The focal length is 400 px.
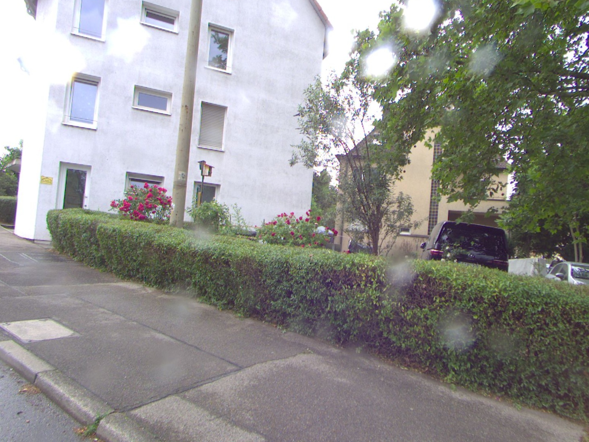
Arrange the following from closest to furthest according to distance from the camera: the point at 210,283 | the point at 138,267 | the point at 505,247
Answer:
the point at 210,283, the point at 138,267, the point at 505,247

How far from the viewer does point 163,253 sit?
6904 millimetres

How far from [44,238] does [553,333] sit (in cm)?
1362

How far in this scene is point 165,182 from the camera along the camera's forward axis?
547 inches

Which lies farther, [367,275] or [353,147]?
[353,147]

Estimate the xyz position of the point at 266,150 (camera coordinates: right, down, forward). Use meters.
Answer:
(-1.02, -2.50, 15.06)

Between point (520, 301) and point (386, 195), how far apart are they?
3.46 metres

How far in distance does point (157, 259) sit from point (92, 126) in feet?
27.7

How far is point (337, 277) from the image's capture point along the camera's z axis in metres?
4.76

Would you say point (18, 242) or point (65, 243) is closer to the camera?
point (65, 243)

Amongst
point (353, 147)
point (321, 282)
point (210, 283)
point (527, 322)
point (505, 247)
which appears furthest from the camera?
point (505, 247)

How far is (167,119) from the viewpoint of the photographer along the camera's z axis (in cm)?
1397

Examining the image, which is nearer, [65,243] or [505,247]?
[505,247]

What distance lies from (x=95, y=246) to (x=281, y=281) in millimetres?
5399

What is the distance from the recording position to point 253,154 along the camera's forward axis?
48.8ft

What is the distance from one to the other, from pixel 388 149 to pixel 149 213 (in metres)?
6.20

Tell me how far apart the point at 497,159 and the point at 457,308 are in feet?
16.5

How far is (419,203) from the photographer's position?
25884mm

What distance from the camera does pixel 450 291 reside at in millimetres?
3781

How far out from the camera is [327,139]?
650 cm

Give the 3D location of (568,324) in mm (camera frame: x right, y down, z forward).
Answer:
(2273, 821, 3129)

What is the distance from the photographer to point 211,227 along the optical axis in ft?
28.7

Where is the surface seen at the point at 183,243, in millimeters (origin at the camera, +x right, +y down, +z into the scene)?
(-1807, 364, 6677)
